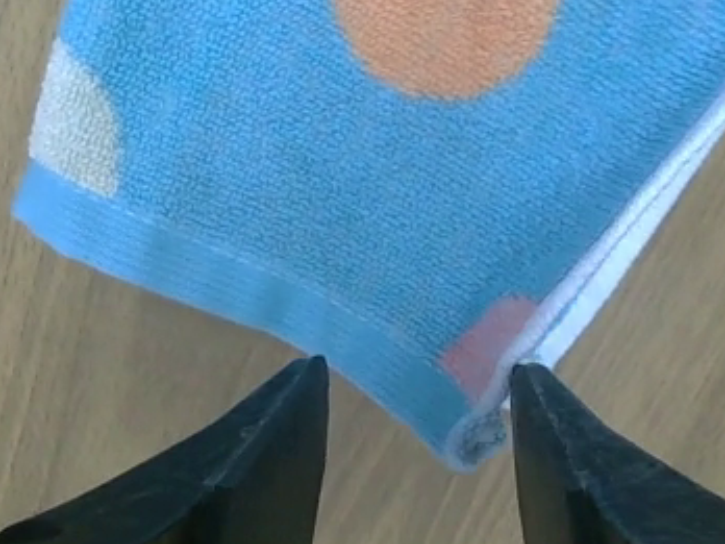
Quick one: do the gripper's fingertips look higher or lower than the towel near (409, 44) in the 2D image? Lower.
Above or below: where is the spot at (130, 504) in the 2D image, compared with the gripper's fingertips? Below.
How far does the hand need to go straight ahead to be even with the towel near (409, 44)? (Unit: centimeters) Roughly 6.0 centimeters.
